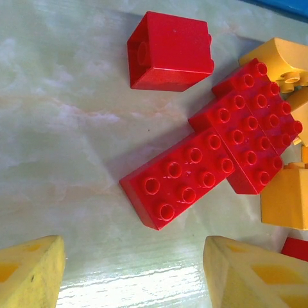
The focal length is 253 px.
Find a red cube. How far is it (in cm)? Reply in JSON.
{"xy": [169, 47], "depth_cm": 13.4}
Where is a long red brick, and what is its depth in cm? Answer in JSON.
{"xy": [179, 182], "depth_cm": 14.0}
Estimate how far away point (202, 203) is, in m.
0.167
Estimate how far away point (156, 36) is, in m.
0.132
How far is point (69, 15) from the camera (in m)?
0.149
